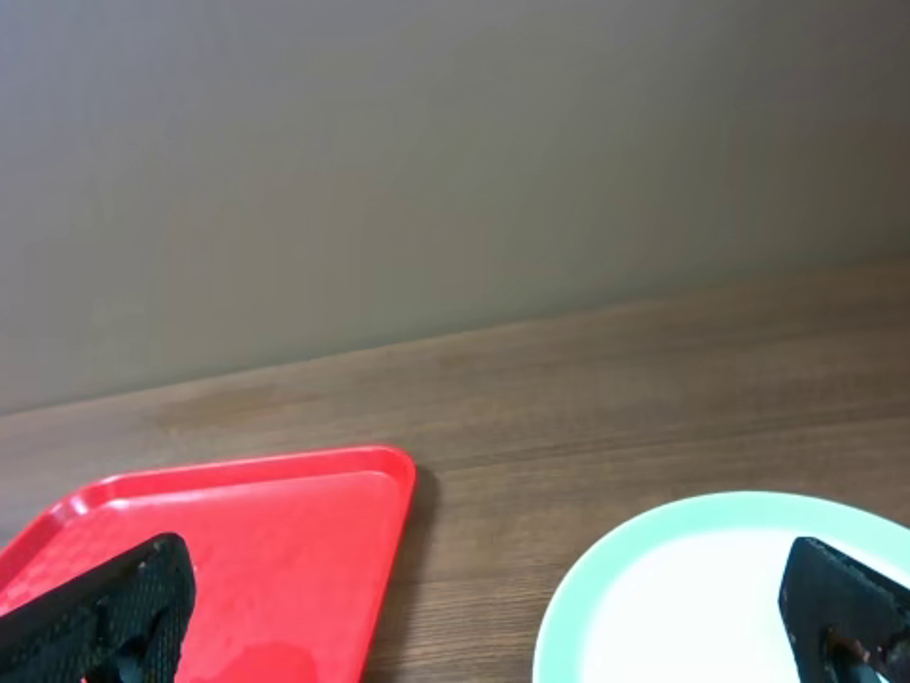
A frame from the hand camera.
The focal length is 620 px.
fingertips—the tray at (289, 520) distance?
A) 72.0 centimetres B) 35.6 centimetres C) 17.6 centimetres D) 8.7 centimetres
B

